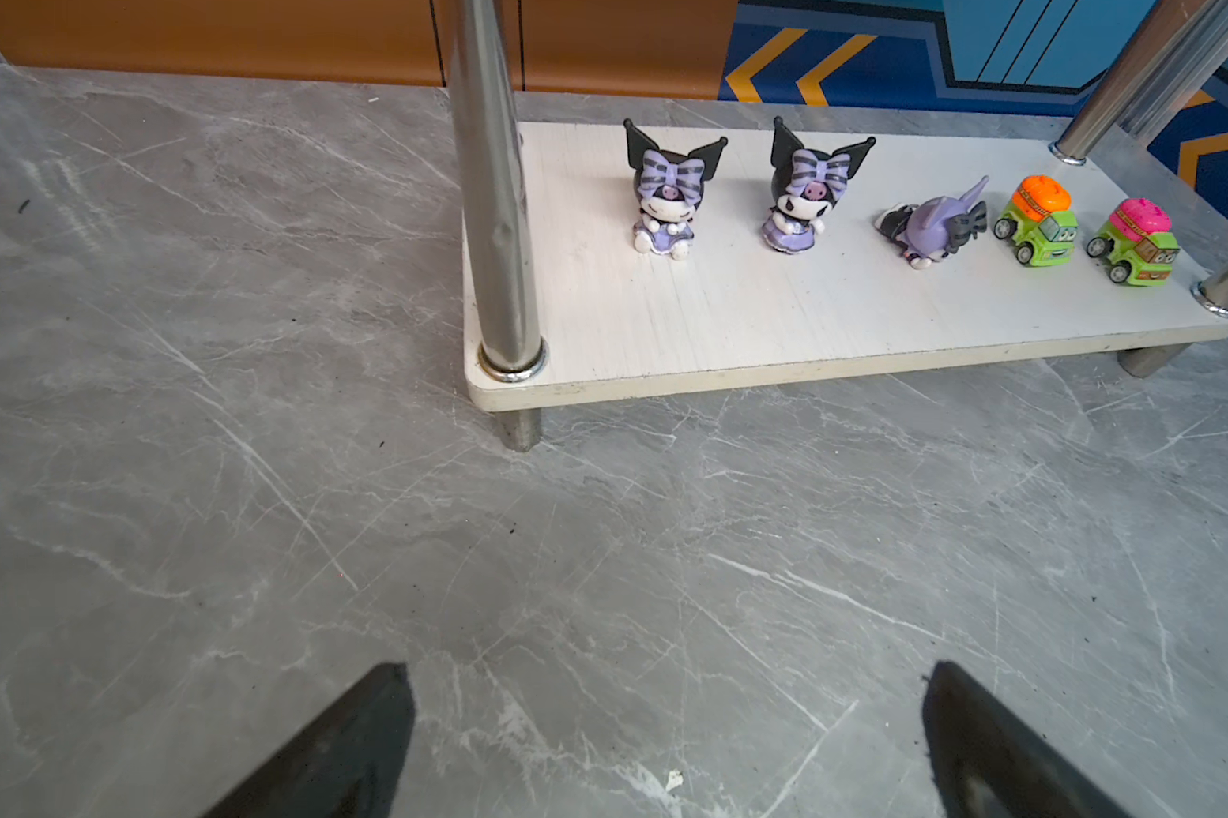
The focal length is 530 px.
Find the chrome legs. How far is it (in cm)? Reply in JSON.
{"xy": [495, 173], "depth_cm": 16.2}
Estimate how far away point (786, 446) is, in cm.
31.8
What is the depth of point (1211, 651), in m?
0.289
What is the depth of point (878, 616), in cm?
26.9
